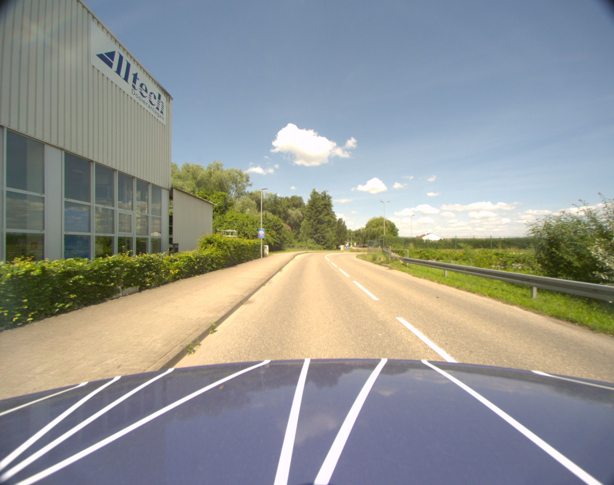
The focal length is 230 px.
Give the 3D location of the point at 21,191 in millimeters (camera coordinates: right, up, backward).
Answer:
(-9910, 1762, -7965)

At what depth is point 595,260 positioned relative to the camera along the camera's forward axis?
18.0ft

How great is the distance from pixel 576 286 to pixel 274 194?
71.7 m

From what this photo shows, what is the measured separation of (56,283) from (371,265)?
53.9ft

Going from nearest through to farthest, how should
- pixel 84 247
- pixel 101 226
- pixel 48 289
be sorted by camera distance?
pixel 48 289 → pixel 84 247 → pixel 101 226

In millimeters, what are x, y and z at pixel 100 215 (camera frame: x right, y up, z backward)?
(-9300, 1207, -10324)

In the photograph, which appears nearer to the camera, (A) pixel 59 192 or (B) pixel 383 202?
(A) pixel 59 192

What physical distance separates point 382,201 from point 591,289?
42060 millimetres

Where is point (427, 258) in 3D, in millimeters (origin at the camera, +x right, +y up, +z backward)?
(12801, -1733, -23961)

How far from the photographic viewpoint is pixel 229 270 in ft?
39.7

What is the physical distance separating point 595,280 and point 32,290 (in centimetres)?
1175

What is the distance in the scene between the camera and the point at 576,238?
6322mm

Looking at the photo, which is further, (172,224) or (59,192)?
(172,224)

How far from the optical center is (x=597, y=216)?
5.75m

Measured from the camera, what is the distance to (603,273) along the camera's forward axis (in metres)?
5.09

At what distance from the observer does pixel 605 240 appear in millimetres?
5575

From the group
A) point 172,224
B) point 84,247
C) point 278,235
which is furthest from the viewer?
point 278,235

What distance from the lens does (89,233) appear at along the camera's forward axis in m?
7.83

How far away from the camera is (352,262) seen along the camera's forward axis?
65.1ft

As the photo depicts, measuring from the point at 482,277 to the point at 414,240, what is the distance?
99.3 ft

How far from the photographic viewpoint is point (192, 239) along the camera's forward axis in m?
14.5

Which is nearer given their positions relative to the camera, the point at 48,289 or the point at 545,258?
the point at 48,289

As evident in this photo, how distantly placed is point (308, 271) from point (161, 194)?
8823 millimetres
